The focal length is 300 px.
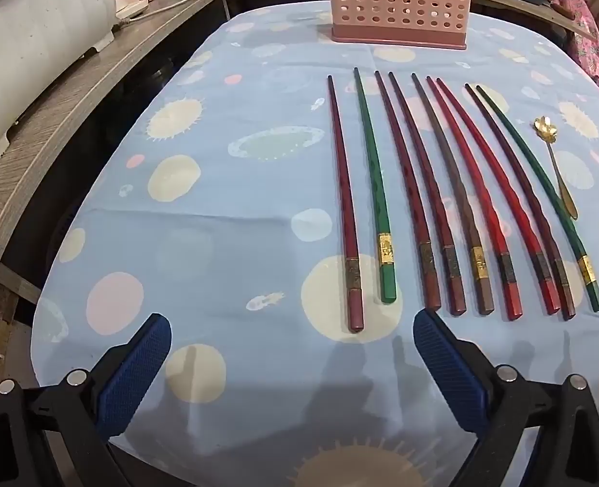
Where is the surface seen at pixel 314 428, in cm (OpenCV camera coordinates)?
(0.8, 8.8, 12.1)

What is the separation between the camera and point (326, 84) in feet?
0.836

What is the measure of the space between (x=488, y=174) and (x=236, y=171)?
0.187 metres

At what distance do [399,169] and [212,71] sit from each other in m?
0.258

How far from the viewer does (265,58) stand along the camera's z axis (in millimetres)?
303

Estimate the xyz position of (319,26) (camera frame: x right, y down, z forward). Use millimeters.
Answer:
(31, -312, 346)

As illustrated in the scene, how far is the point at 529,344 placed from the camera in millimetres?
122

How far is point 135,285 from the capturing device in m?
0.172

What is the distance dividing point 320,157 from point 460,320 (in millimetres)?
142

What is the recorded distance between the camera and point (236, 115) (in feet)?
0.810

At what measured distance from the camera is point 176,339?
0.151m

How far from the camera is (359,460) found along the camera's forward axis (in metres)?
0.110

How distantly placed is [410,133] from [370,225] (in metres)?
0.093

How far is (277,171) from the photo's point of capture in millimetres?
204

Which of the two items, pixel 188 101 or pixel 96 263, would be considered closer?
pixel 96 263

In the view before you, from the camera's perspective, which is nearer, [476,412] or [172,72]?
[476,412]

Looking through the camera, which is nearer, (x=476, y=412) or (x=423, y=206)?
(x=476, y=412)

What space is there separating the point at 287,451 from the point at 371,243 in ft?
0.396

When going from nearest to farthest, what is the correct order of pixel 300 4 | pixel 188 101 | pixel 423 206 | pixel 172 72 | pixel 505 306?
pixel 505 306
pixel 423 206
pixel 188 101
pixel 300 4
pixel 172 72

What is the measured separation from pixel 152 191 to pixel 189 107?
11.4 centimetres

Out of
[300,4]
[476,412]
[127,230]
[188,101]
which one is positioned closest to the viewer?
[476,412]

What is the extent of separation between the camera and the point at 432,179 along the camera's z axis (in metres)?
0.182

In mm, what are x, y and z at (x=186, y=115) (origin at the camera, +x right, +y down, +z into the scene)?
(-113, -126, 261)
